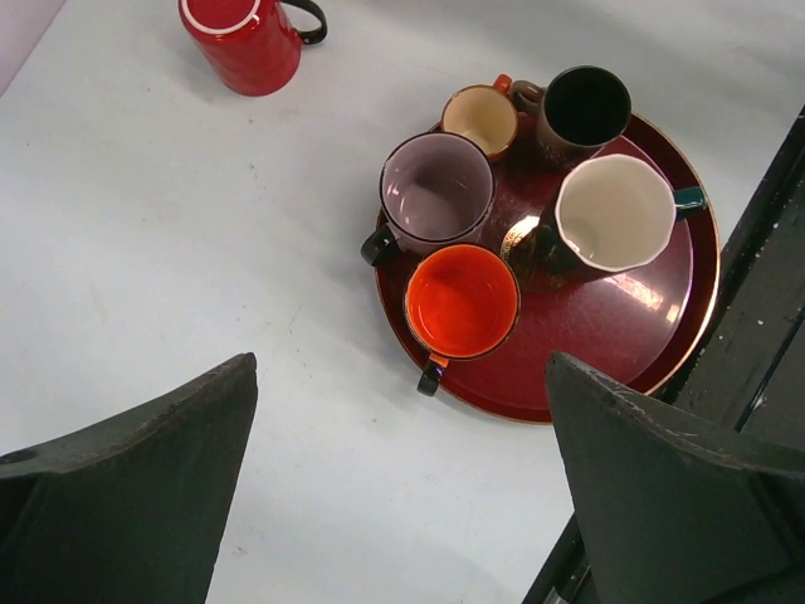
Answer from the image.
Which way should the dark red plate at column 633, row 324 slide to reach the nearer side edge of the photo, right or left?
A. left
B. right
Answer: B
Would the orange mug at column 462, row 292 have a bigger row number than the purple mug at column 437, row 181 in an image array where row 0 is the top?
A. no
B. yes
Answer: B
